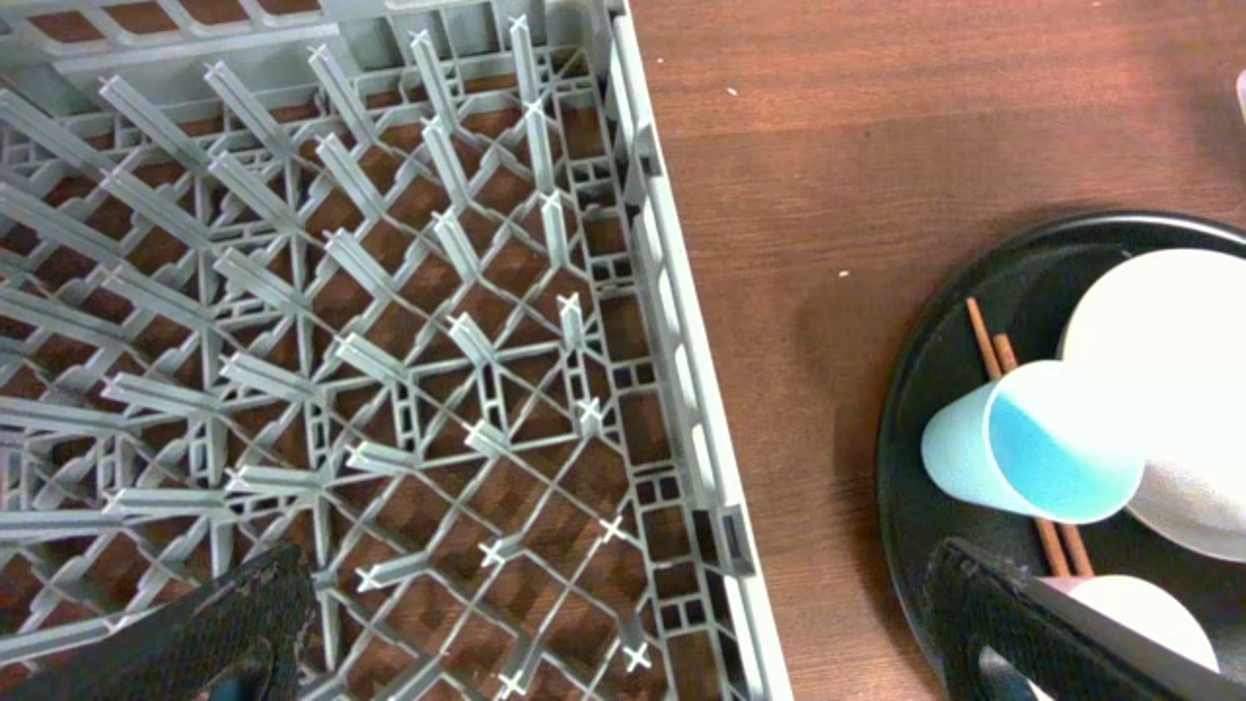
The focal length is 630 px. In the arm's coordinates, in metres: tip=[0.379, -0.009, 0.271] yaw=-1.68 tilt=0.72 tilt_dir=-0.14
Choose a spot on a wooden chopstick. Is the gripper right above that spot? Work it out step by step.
Wooden chopstick: at (1048, 536)
Going straight down, the gripper lands at: (610, 539)
Error right in the picture ≈ 0.255 m
Error up in the picture ≈ 0.002 m
Picture right, in the arm's axes = (cos(yaw), sin(yaw)) = (cos(-1.68), sin(-1.68)) = (-0.109, -0.994)
Picture up, in the arm's axes = (-sin(yaw), cos(yaw)) = (0.994, -0.109)
Move = error right × picture right + error up × picture up = 0.255 × (-0.109, -0.994) + 0.002 × (0.994, -0.109) = (-0.026, -0.254) m
New position = tip + move = (0.379, -0.009) + (-0.026, -0.254) = (0.353, -0.263) m
Distance to move = √((-0.026)² + (-0.254)²) = 0.255 m
Lined up (within 0.02 m)? 0.255 ≥ 0.02, so no
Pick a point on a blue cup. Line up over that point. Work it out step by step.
Blue cup: at (1032, 450)
Going straight down, the gripper lands at: (610, 539)
Error right in the picture ≈ 0.229 m
Error up in the picture ≈ 0.047 m
Picture right, in the arm's axes = (cos(yaw), sin(yaw)) = (cos(-1.68), sin(-1.68)) = (-0.109, -0.994)
Picture up, in the arm's axes = (-sin(yaw), cos(yaw)) = (0.994, -0.109)
Move = error right × picture right + error up × picture up = 0.229 × (-0.109, -0.994) + 0.047 × (0.994, -0.109) = (0.022, -0.233) m
New position = tip + move = (0.379, -0.009) + (0.022, -0.233) = (0.401, -0.242) m
Distance to move = √(0.022² + (-0.233)²) = 0.234 m
Lined up before moving (within 0.02 m)? 0.234 ≥ 0.02, so no
